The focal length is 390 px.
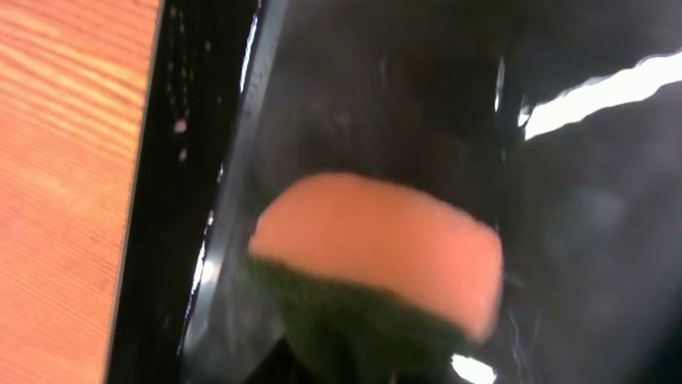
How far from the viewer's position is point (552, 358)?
0.138 metres

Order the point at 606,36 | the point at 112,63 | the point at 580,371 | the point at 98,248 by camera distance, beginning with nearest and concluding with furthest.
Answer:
the point at 606,36 → the point at 580,371 → the point at 112,63 → the point at 98,248

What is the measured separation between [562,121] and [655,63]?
1.13 inches

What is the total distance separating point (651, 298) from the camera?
124 mm

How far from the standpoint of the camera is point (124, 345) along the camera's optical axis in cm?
14.7

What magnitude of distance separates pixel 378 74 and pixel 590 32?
6.5 centimetres

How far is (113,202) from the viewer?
0.181 m

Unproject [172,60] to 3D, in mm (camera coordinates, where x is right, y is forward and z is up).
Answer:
(-48, 112, 38)

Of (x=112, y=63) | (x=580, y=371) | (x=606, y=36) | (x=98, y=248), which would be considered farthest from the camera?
(x=98, y=248)

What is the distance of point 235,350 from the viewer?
17.7 centimetres

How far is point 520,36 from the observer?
0.383 feet

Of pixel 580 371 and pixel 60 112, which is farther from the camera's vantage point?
pixel 60 112

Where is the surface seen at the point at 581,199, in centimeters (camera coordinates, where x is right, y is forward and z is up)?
(7.9, 12.3, -0.3)

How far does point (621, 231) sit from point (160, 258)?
0.159 metres

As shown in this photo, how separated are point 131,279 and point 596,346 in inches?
6.47

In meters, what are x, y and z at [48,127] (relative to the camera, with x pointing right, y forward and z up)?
(-0.134, 0.181, 0.030)

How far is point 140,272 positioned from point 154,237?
13mm

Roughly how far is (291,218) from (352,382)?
81mm

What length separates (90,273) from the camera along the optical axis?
19.6cm

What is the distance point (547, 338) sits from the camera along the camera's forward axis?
0.449ft

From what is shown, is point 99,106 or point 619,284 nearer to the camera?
point 619,284

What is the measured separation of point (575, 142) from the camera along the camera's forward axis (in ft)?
0.392

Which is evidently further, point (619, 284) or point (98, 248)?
point (98, 248)
